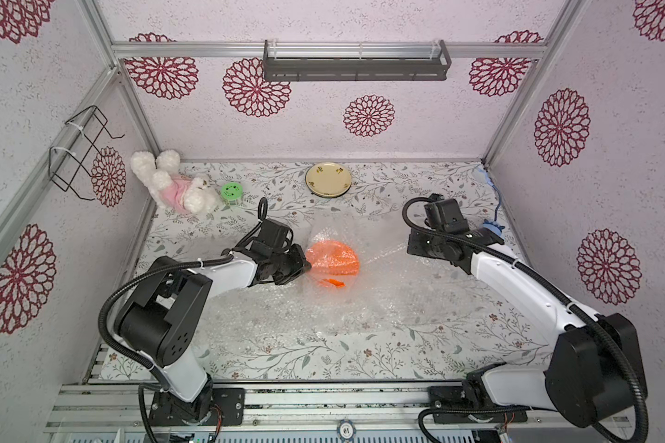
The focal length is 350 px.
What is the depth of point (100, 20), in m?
0.87
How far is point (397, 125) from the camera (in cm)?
117.3
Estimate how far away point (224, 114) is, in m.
1.12
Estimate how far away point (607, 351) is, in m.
0.46
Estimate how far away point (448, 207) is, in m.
0.67
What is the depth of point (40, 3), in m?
0.72
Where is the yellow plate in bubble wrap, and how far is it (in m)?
(328, 180), 1.160 m
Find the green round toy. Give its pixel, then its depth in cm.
(229, 190), 109.2 cm
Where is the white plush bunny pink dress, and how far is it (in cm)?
(187, 195), 100.3 cm
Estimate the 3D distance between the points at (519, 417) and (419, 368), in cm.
21.4
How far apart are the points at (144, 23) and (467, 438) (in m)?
1.23
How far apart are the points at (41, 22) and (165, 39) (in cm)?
27.8
